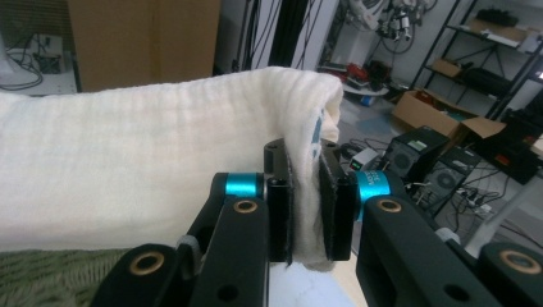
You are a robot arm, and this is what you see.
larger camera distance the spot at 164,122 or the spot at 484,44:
the spot at 484,44
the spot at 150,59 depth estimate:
1699 millimeters
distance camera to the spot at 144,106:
173 millimeters
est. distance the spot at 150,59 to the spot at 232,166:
1795 millimeters
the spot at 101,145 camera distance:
163 millimeters
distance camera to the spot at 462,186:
1799 millimeters
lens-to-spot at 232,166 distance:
160 millimeters
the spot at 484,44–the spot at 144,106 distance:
3221 millimeters
